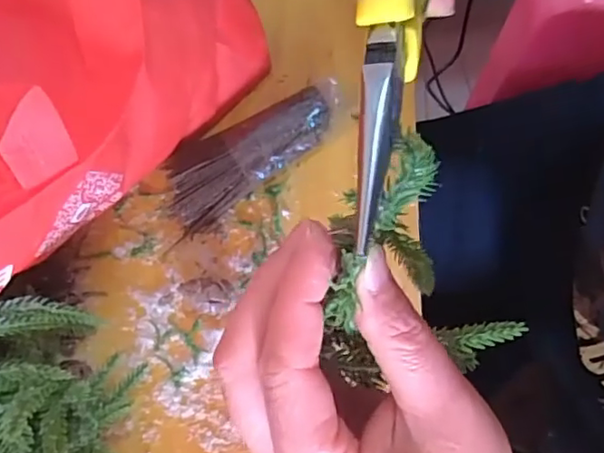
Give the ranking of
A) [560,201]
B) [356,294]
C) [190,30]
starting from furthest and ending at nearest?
1. [560,201]
2. [190,30]
3. [356,294]

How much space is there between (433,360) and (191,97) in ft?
0.837

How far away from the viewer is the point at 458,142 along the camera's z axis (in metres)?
0.471

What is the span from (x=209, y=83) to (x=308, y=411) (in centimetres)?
27.0

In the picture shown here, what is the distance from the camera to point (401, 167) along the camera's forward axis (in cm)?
17.0

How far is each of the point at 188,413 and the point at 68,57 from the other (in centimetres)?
20.9

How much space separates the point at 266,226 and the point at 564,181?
0.212 meters

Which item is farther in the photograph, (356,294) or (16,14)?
(16,14)

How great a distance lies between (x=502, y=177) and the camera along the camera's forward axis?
0.432 metres

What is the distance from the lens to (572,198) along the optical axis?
0.399 meters

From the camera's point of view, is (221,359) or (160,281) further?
(160,281)

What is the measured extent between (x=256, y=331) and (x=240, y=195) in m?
0.221

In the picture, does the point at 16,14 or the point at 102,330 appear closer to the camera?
the point at 16,14

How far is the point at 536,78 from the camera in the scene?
0.492 meters

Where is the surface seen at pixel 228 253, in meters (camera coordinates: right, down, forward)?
(-0.048, 0.018, 0.382)

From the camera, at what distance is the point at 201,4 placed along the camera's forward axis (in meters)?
0.358

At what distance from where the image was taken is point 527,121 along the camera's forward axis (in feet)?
1.539

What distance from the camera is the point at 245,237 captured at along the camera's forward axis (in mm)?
384

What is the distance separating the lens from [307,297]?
0.160 m

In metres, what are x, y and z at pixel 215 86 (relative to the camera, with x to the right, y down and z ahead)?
(-0.056, -0.091, 0.386)

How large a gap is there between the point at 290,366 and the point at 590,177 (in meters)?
0.327

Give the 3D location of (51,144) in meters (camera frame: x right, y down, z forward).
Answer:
(-0.092, -0.030, 0.219)

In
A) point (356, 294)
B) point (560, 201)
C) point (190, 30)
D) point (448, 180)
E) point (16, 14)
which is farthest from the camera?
point (448, 180)
